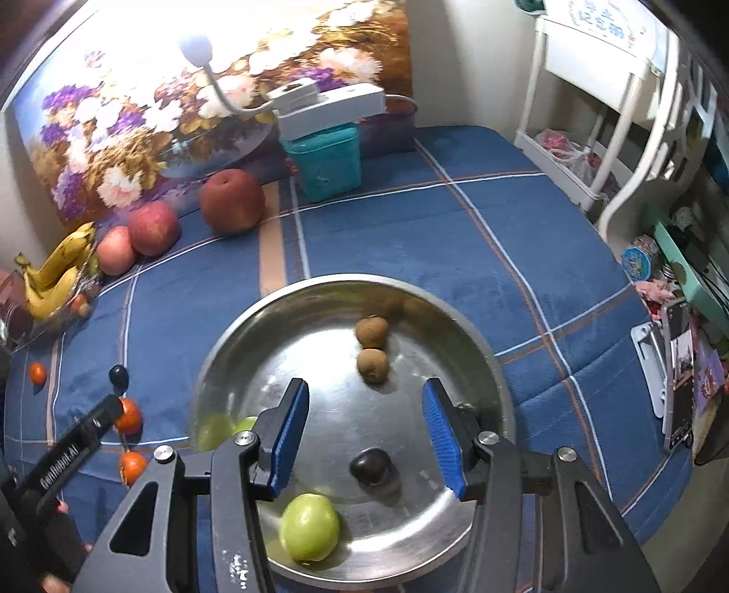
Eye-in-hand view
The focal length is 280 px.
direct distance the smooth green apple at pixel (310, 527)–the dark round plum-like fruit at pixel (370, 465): 5.8 cm
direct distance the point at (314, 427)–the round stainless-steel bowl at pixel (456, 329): 13.0 cm
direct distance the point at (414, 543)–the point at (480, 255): 26.2 cm
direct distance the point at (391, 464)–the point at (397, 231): 22.0 cm
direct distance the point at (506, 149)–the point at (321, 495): 53.6 cm
